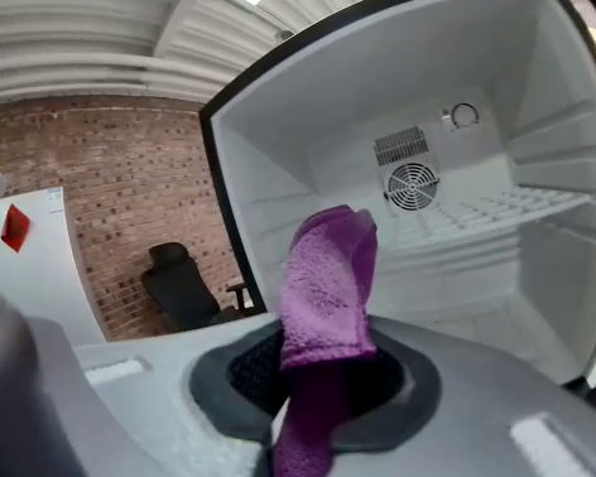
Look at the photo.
Give me the range from the camera to the spot at pixel x=301, y=352.
A) 0.073 m
B) 0.116 m
C) 0.185 m
-> A
Does the spot at pixel x=482, y=174 lie farther from the camera than the spot at pixel x=364, y=206?
A) No
B) Yes
-> A
How far back is the spot at pixel x=166, y=121 relative to the spot at pixel x=249, y=242, as seen by the camera?
A) 0.597 m
B) 1.119 m
C) 2.098 m
-> B
In terms of depth, which comes first from the camera: the spot at pixel x=303, y=101 or the spot at pixel x=340, y=318?
A) the spot at pixel x=340, y=318
B) the spot at pixel x=303, y=101
-> A
Not the pixel distance, the real one: how far is the spot at pixel x=303, y=101 from the spot at pixel x=482, y=174?
A) 0.436 m
B) 0.272 m
-> B
